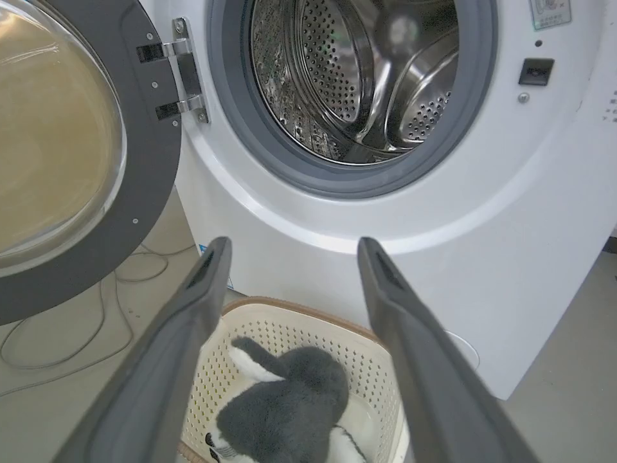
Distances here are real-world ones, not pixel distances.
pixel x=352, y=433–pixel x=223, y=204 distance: 16.3 inches
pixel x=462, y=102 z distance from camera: 12.2 inches
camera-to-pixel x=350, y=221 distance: 17.9 inches
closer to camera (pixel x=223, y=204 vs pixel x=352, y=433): pixel x=352, y=433
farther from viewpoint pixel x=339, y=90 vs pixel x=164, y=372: pixel x=339, y=90
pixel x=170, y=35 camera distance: 16.4 inches
